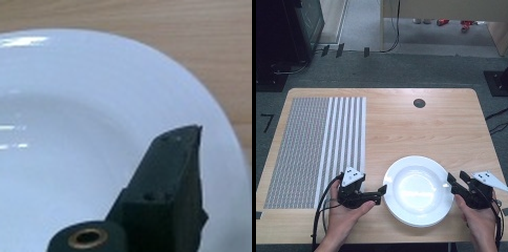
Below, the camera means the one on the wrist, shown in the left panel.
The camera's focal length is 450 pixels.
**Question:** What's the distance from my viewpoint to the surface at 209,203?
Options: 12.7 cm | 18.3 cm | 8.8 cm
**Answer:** 12.7 cm

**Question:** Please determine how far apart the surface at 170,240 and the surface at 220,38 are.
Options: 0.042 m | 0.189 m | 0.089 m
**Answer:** 0.189 m

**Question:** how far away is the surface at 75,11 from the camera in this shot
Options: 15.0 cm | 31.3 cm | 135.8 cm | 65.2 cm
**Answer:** 31.3 cm

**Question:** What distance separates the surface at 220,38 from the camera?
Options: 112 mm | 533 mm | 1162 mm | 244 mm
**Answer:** 244 mm

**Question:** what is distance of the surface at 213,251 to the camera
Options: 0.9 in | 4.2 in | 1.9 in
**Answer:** 4.2 in

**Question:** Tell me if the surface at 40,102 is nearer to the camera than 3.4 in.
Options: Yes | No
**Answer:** No

